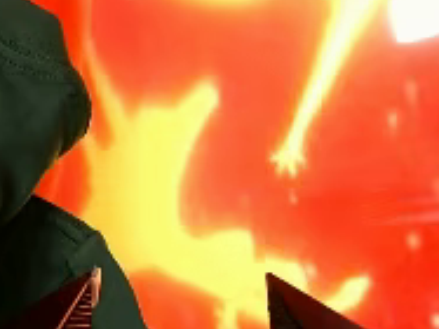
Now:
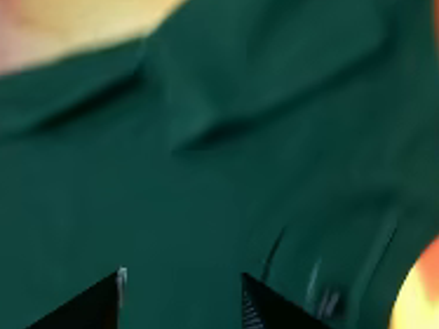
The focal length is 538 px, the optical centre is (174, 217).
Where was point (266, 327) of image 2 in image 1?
on the gripper
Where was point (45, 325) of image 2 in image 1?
on the gripper
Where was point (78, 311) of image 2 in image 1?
on the gripper
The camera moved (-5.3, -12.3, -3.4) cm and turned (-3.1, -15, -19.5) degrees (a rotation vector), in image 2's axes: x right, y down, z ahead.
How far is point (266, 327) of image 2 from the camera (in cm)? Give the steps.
Same point in image 1: it moves with the camera, so can't triangulate
Estimated depth ≈ 15.8 cm
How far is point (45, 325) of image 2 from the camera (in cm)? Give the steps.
Same point in image 1: it moves with the camera, so can't triangulate
Estimated depth ≈ 14.9 cm
